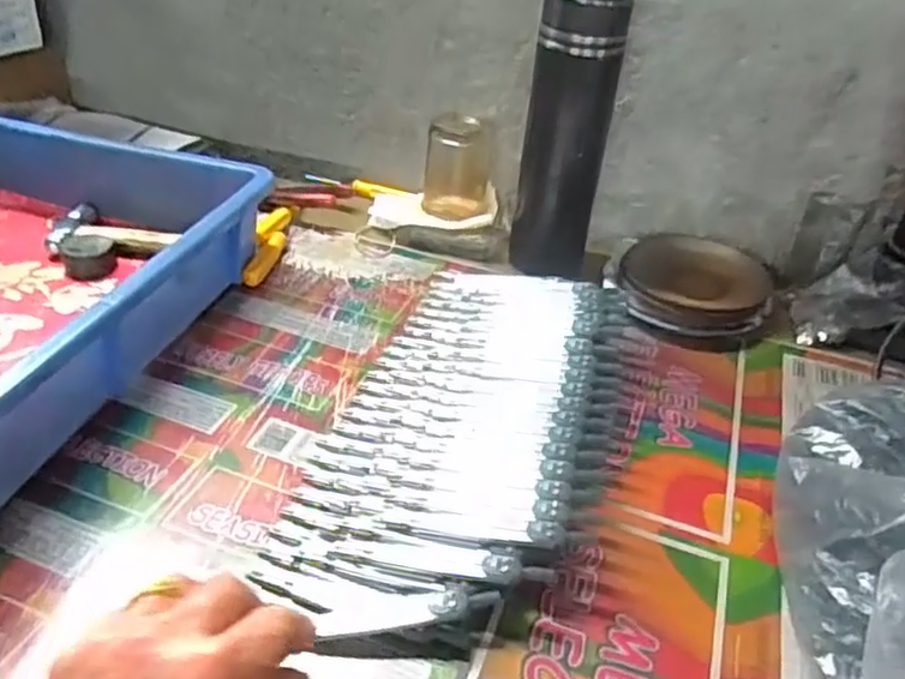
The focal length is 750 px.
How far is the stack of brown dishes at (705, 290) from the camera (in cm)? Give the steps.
Endpoints: (617, 270), (772, 301)
True span ≈ 13.1 cm
Span in pixels = √((772 - 617)² + (301 - 270)²) = 158 px
Depth = focal length × true span / span in pixels = 750 × 13.1 / 158 = 62.2 cm
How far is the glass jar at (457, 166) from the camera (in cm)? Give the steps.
Endpoints: (462, 113), (452, 220)
True span ≈ 9.7 cm
Span in pixels = √((462 - 452)² + (220 - 113)²) = 107 px
Depth = focal length × true span / span in pixels = 750 × 9.7 / 107 = 68.0 cm
